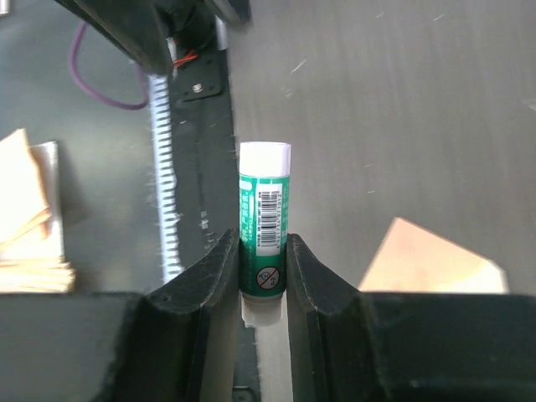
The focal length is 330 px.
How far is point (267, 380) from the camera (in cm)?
43.3
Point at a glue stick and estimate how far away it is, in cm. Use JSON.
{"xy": [265, 161], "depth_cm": 11.6}
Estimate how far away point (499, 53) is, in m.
0.397
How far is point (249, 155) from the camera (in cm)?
11.7
